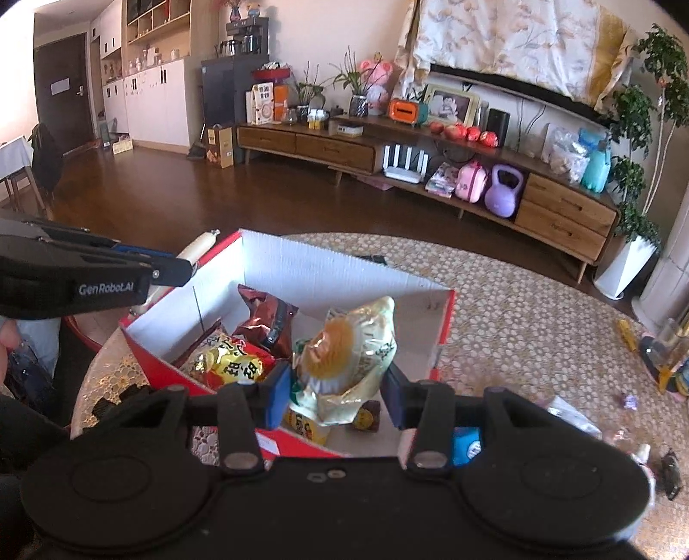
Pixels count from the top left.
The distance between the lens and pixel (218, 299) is 15.7 in.
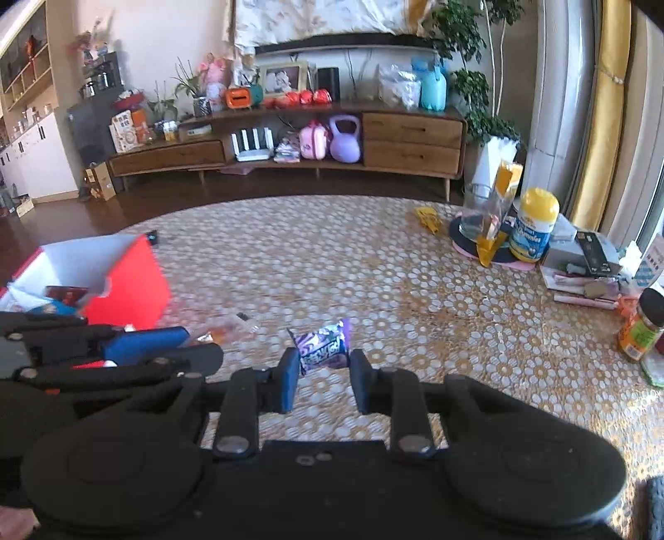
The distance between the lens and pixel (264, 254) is 18.5 in.
